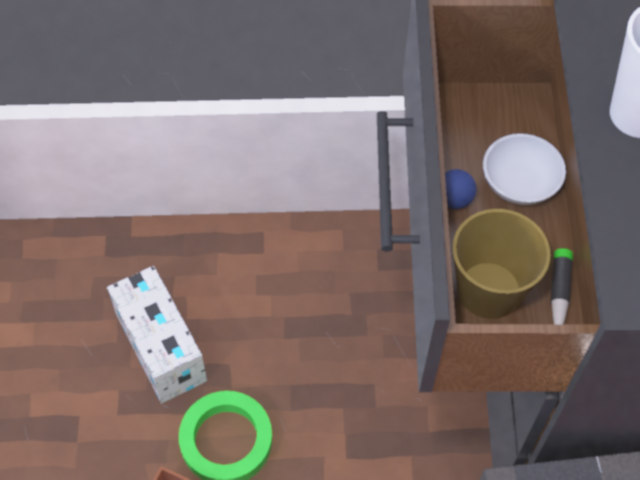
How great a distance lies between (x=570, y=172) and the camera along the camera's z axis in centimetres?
108.9

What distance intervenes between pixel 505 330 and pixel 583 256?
0.588 ft

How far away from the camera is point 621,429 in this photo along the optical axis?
1040 millimetres

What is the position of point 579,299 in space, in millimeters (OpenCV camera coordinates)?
(248, 57, 1048)

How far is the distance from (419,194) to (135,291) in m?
0.48

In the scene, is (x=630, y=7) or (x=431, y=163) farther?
(x=630, y=7)

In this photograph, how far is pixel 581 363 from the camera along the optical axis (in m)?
0.93

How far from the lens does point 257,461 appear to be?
1.29 metres

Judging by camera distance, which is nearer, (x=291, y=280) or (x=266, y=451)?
(x=266, y=451)

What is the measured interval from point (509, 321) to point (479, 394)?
349mm

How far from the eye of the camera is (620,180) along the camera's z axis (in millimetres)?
924

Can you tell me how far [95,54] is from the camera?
240.5 centimetres

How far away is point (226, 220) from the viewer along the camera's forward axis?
58.61 inches

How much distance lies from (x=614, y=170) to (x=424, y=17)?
236 mm

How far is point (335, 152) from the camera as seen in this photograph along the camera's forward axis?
1.38 metres

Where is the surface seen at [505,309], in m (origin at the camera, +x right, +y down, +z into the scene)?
(0.171, 0.064, 1.011)

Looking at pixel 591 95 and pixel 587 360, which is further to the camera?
pixel 591 95
